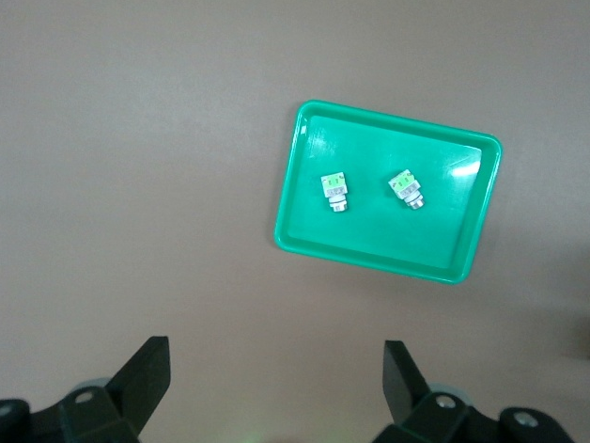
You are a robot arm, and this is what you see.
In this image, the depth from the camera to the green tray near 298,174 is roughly 0.622 m.
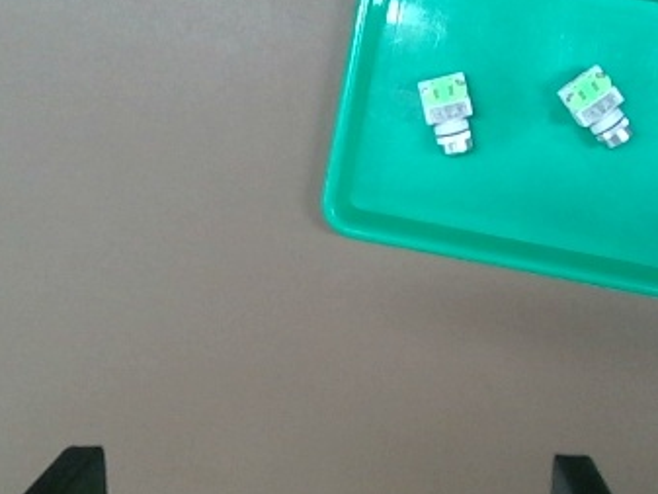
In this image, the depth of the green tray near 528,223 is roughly 0.633 m.
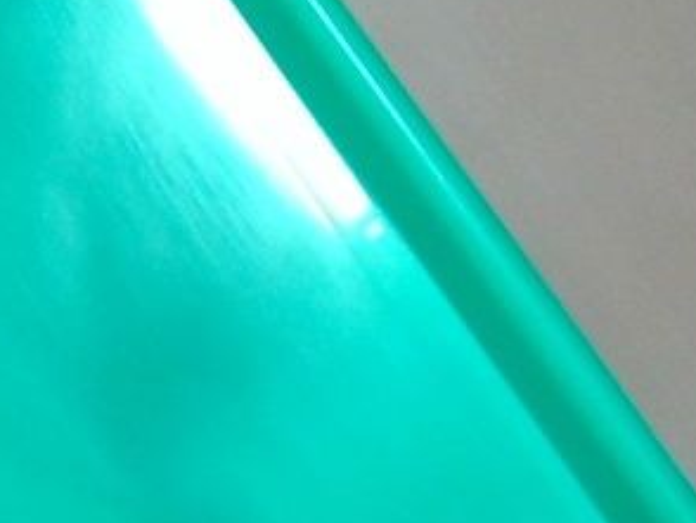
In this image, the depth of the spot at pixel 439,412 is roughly 0.246 m.
